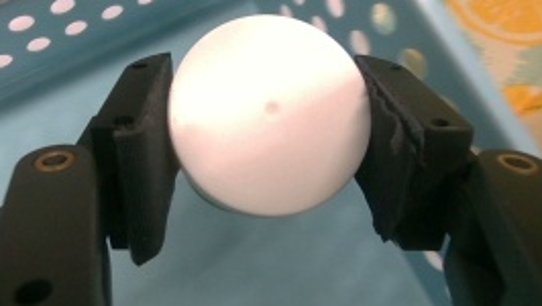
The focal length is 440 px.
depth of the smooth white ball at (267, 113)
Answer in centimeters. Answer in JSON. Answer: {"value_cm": 7.6}
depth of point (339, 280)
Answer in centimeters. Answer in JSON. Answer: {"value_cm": 17.7}
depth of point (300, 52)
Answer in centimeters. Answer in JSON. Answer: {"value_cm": 8.2}
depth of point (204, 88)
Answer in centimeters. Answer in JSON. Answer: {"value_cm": 7.7}
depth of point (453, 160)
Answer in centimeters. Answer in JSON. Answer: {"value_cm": 6.6}
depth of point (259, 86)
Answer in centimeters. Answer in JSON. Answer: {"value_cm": 7.7}
